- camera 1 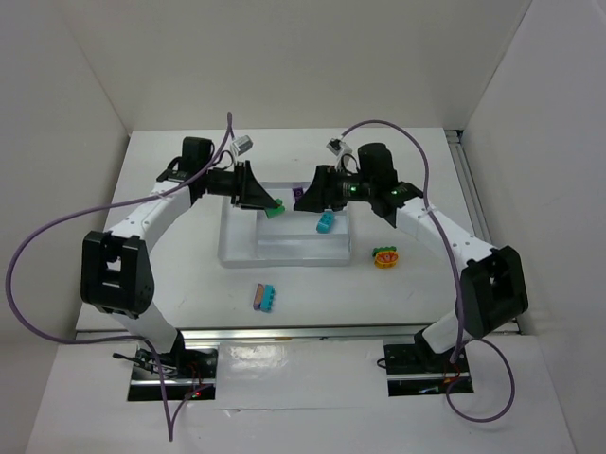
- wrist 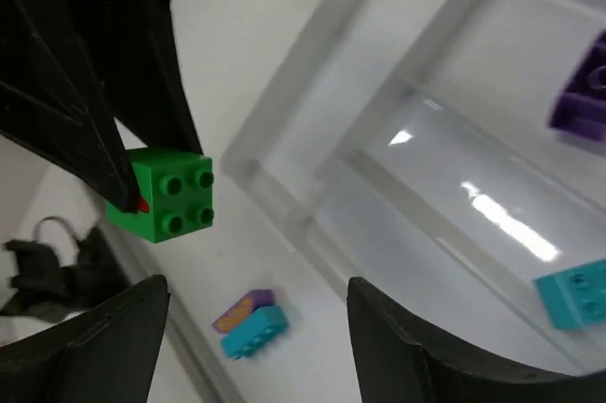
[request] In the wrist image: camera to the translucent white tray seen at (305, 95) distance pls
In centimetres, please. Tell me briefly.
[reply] Estimated at 41.8 cm.
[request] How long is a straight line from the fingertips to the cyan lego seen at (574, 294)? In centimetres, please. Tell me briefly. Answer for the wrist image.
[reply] 19.6 cm.
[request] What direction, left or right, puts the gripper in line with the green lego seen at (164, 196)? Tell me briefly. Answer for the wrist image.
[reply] Left.
